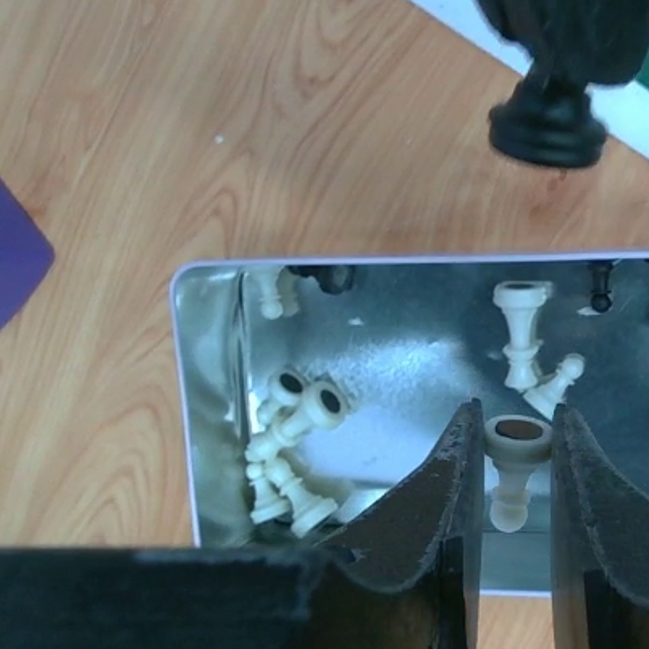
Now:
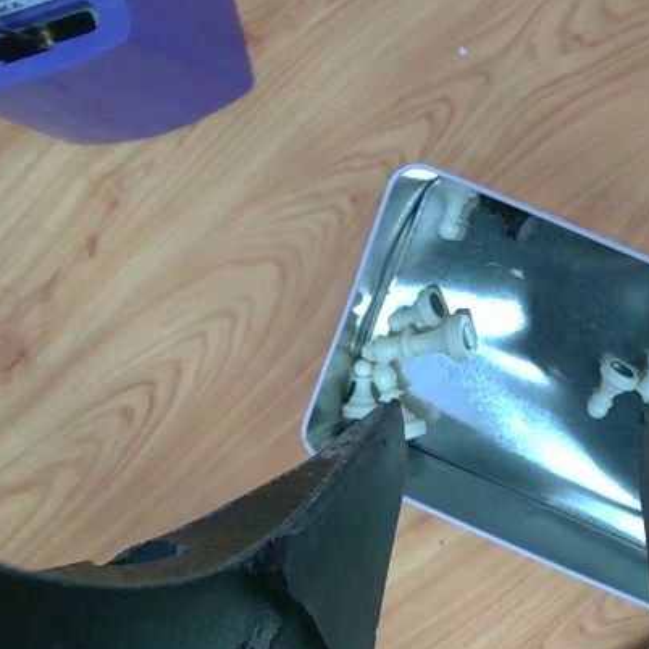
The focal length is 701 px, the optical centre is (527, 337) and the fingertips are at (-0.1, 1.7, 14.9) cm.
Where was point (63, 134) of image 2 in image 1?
out of view
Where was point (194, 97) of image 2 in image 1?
[4, 287]
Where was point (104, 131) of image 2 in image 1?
out of view
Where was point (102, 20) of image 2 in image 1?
out of view
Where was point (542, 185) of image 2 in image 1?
[344, 230]
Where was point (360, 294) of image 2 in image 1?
[212, 406]
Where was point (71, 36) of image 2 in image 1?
out of view
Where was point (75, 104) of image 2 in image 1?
out of view
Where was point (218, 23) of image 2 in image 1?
out of view
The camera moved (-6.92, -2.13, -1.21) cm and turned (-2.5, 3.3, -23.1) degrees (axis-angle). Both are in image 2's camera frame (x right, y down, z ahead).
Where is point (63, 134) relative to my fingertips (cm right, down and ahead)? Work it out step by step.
Same point in image 1: out of view, so can't triangulate
Depth ≈ 28.8 cm
Right of the camera ≈ -19.3 cm
Down from the camera ≈ -8.5 cm
From the fingertips = (right, down, depth) - fingertips = (-19.3, -8.5, 28.8) - (-0.1, 1.7, 14.9) = (-19.2, -10.2, 13.9) cm
Between the fingers? no
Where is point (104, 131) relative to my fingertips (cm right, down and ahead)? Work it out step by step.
Same point in image 1: out of view, so can't triangulate
Depth ≈ 28.7 cm
Right of the camera ≈ -17.6 cm
Down from the camera ≈ -8.6 cm
From the fingertips = (right, down, depth) - fingertips = (-17.6, -8.6, 28.7) - (-0.1, 1.7, 14.9) = (-17.5, -10.3, 13.8) cm
Between the fingers? no
